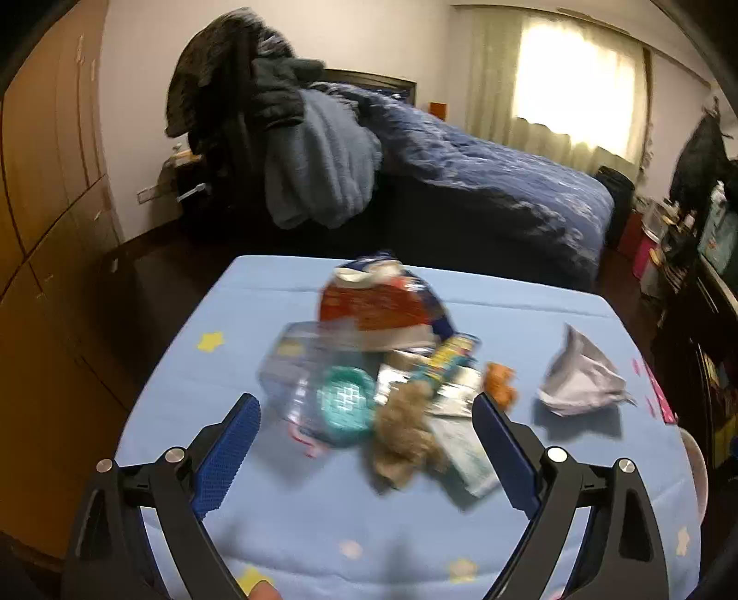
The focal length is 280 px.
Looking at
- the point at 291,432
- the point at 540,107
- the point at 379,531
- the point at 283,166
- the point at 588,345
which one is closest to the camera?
the point at 379,531

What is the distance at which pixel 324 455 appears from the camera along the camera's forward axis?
17.2cm

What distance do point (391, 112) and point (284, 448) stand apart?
86.2 cm

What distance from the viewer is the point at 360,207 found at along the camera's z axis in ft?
2.180

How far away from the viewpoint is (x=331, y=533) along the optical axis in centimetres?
13.2

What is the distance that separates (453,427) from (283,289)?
0.226m

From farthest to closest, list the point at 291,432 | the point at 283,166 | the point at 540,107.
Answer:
the point at 540,107
the point at 283,166
the point at 291,432

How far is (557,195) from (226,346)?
776mm

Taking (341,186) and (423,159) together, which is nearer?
(341,186)

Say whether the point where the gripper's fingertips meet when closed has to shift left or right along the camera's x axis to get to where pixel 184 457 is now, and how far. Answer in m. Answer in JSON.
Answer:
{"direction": "left", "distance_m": 0.052}

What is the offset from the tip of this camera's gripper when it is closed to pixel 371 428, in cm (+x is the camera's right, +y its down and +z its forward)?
(0.5, 3.9, 4.7)

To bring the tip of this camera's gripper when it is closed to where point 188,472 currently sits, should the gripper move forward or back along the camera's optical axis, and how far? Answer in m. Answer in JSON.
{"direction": "back", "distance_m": 0.070}

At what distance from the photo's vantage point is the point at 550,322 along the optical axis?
0.286 m

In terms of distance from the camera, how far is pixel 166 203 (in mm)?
1461

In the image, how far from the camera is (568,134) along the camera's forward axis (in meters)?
1.880

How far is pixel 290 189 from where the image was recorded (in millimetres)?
570

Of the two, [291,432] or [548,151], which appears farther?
[548,151]

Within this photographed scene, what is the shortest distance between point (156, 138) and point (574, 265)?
216.5cm

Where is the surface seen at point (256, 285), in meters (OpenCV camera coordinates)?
(-0.125, -0.038, 0.311)

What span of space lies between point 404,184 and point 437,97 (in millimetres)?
2928

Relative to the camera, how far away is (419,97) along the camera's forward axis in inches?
93.57

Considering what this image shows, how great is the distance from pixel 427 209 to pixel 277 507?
73.7 centimetres

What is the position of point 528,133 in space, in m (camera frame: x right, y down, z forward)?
(1.819, -2.029, 2.235)

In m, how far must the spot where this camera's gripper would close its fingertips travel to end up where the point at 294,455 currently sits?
0.084

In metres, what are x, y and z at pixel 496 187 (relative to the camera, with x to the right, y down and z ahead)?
(0.317, -0.313, 0.575)

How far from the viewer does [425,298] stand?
0.243 metres

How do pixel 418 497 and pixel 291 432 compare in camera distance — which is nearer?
pixel 418 497
